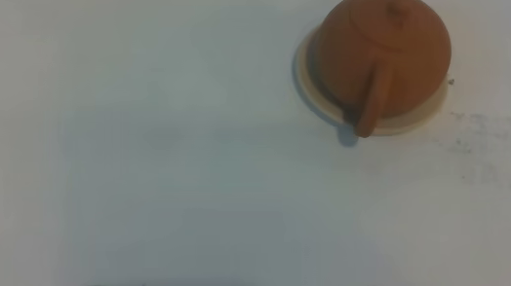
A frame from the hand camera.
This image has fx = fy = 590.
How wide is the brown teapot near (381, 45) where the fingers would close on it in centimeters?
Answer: About 8.5 cm, judging by the image.
